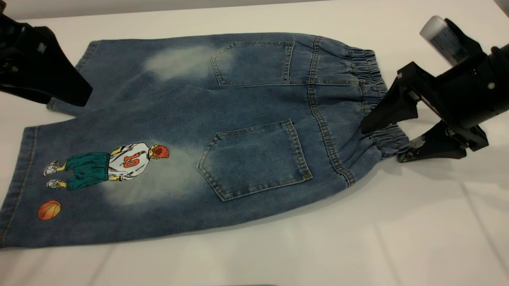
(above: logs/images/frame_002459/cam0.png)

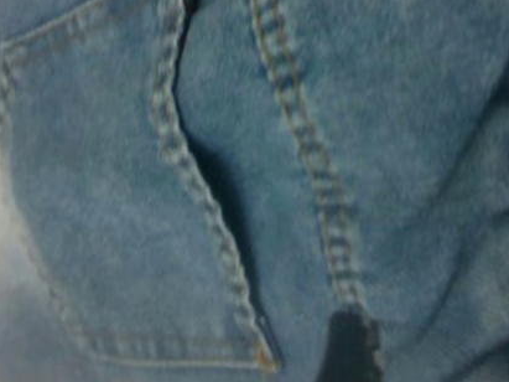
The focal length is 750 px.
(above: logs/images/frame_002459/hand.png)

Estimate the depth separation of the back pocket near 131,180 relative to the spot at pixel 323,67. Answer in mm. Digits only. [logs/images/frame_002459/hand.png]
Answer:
69
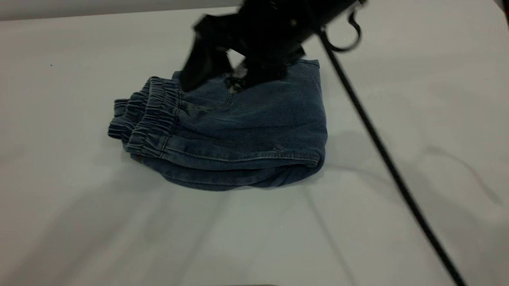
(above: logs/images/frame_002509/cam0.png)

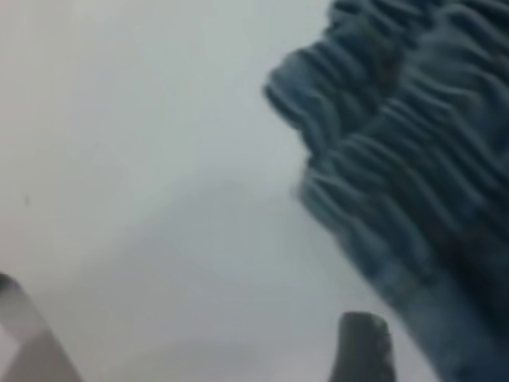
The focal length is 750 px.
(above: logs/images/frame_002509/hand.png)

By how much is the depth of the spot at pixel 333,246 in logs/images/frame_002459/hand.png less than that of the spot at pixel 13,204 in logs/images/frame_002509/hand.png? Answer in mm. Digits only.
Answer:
231
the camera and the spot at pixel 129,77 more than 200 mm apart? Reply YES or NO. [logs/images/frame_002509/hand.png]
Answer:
YES
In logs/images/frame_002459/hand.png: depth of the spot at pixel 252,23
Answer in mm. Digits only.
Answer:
158
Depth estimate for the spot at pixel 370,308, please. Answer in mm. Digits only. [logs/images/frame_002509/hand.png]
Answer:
260
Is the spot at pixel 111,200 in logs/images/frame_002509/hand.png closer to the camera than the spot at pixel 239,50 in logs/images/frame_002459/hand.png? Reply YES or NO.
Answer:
NO
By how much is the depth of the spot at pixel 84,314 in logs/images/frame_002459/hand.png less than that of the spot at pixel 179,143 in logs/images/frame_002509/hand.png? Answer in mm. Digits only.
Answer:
66
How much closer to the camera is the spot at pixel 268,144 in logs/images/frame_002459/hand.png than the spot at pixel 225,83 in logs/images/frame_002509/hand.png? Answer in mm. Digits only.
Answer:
149
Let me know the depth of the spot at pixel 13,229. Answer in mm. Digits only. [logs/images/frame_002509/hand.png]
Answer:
391
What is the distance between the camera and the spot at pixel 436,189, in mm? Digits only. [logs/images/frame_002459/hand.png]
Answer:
138
